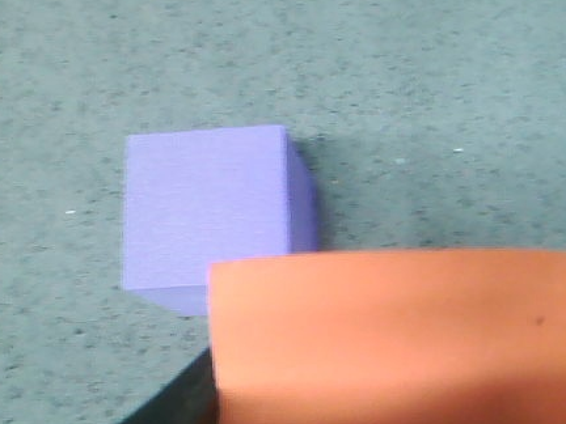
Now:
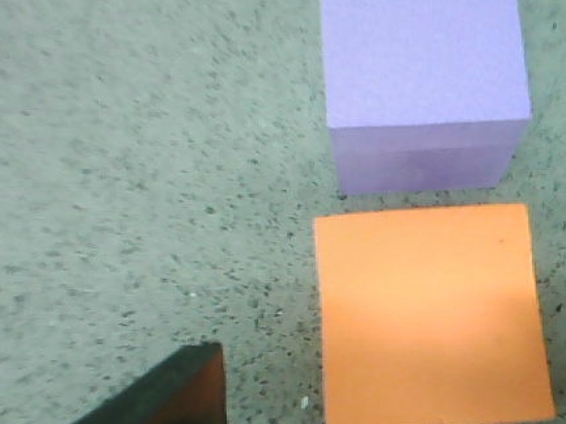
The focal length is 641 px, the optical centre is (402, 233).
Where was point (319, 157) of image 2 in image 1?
hidden
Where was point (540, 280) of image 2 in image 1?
hidden
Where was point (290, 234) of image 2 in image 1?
[139, 354]
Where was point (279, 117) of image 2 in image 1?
hidden
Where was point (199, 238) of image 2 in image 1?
[65, 359]
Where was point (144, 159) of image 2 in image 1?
[26, 291]
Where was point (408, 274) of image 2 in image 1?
hidden
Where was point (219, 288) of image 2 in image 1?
[78, 402]
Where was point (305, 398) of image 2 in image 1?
out of view
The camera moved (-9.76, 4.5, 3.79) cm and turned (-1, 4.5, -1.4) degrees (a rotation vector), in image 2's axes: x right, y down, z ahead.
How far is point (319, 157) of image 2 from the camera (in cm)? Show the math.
In image 1: hidden, so can't triangulate
Depth ≈ 24.8 cm
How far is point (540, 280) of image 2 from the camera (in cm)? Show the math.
In image 1: hidden, so can't triangulate
Depth ≈ 23.8 cm
